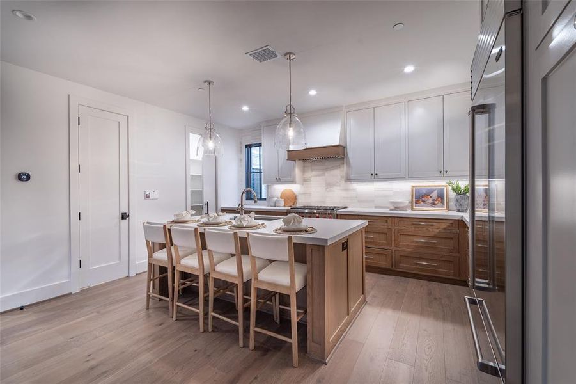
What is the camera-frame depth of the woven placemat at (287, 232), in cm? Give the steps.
Opposite edges: (273, 231), (317, 230)
True size across the view ≈ 36.2 cm
Size in the image = √((317 − 273)² + (231 − 230)²) = 44 px
Focal length ≈ 250 px
Distance from the camera = focal length × true size ÷ size in the image = 250 × 36.2 ÷ 44 = 205.7 cm
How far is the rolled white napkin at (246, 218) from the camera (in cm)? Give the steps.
Opposite edges: (234, 224), (255, 220)
True size across the view ≈ 20.4 cm
Size in the image = √((255 − 234)² + (224 − 220)²) = 21 px
Distance from the camera = focal length × true size ÷ size in the image = 250 × 20.4 ÷ 21 = 242.9 cm
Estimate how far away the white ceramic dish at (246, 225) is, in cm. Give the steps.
Opposite edges: (231, 225), (260, 224)
True size across the view ≈ 26.5 cm
Size in the image = √((260 − 231)² + (225 − 224)²) = 29 px
Distance from the camera = focal length × true size ÷ size in the image = 250 × 26.5 ÷ 29 = 228.4 cm
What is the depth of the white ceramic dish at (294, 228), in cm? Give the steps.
Opposite edges: (280, 228), (308, 227)
True size across the view ≈ 22.9 cm
Size in the image = √((308 − 280)² + (228 − 227)²) = 28 px
Distance from the camera = focal length × true size ÷ size in the image = 250 × 22.9 ÷ 28 = 204.5 cm
